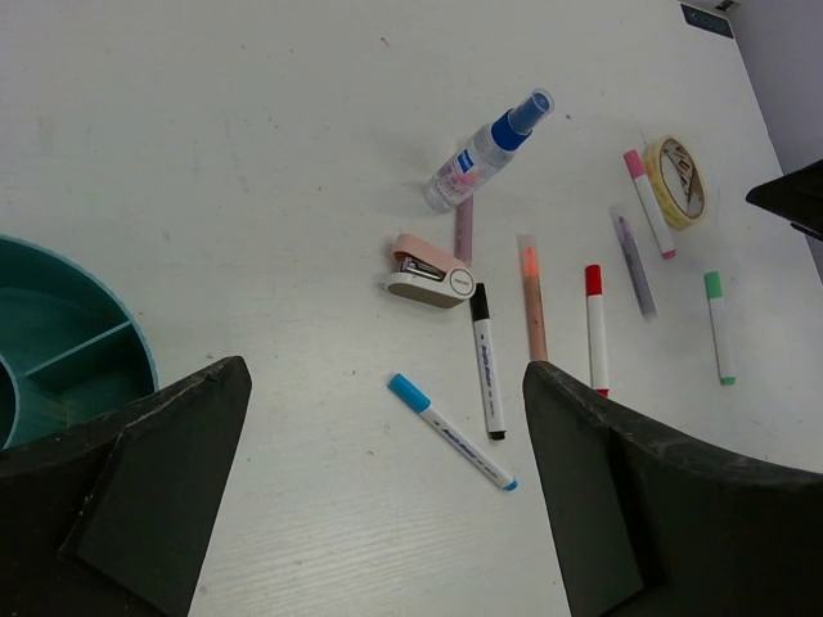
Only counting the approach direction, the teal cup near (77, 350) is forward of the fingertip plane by 1.6 in.
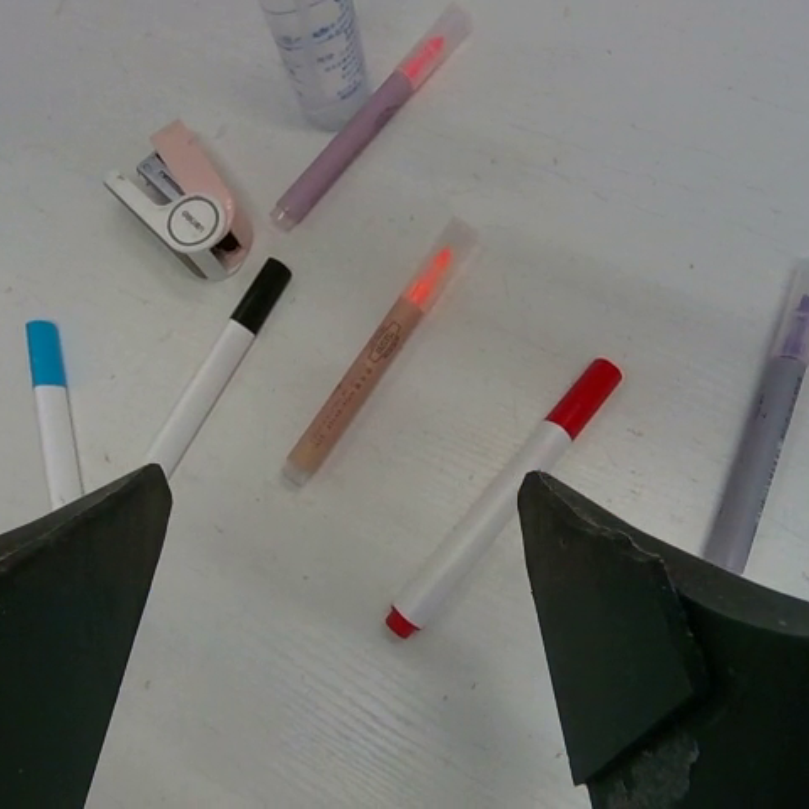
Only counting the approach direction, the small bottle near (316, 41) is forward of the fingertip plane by 6.7 in.
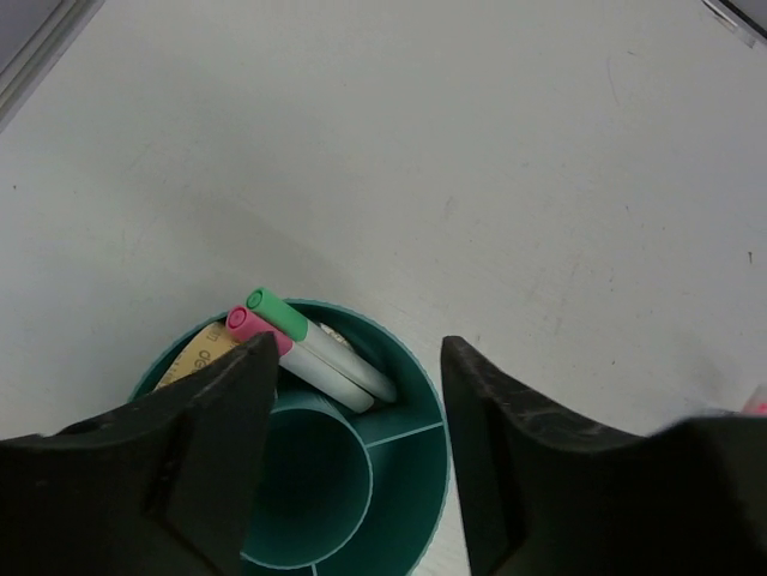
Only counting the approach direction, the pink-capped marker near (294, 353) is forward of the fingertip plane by 1.0 in.
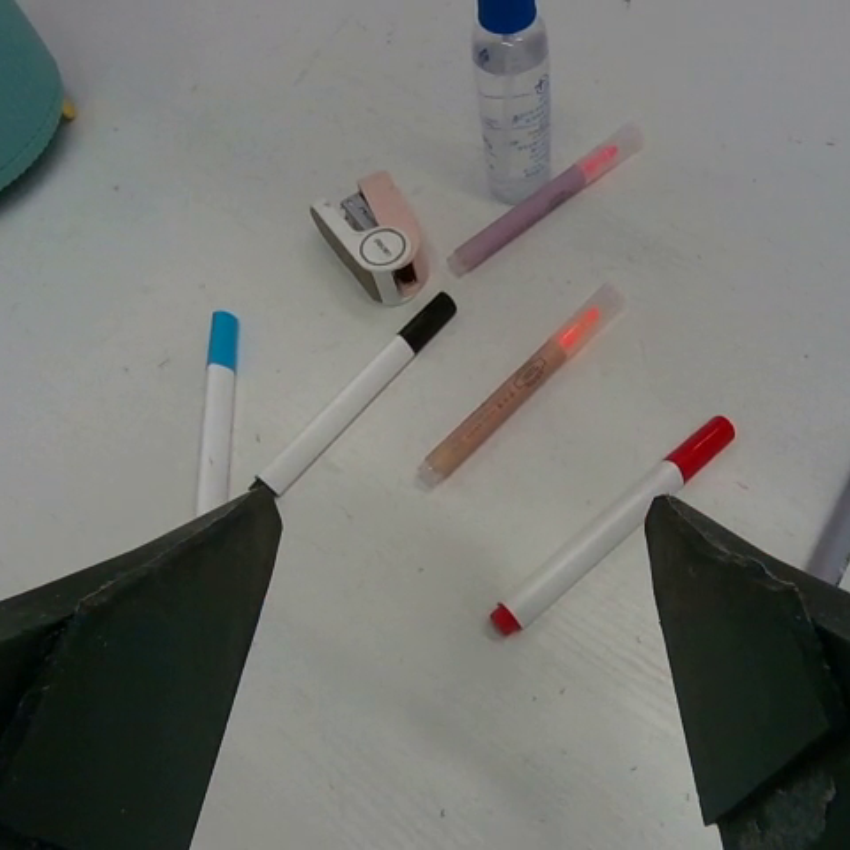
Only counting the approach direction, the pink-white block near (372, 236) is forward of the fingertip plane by 7.3 in.
